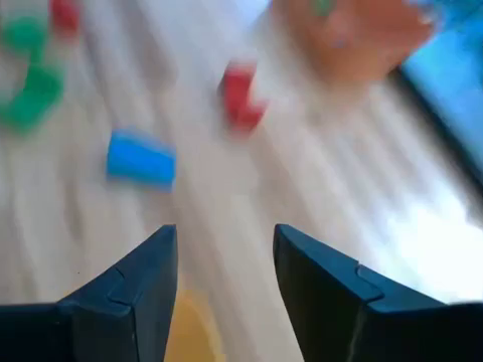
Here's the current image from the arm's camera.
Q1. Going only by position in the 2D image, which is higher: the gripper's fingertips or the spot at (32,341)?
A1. The gripper's fingertips.

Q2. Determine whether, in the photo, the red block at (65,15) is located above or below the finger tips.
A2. Above.

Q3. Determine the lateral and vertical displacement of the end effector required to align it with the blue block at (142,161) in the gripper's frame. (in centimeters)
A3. Left by 6.0 cm, down by 2.8 cm.

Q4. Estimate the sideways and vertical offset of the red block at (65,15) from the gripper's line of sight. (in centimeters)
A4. Left by 14.3 cm, up by 9.7 cm.

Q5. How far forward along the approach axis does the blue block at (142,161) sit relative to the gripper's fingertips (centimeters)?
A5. Approximately 17.9 cm.

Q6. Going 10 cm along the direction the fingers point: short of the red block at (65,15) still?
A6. Yes.

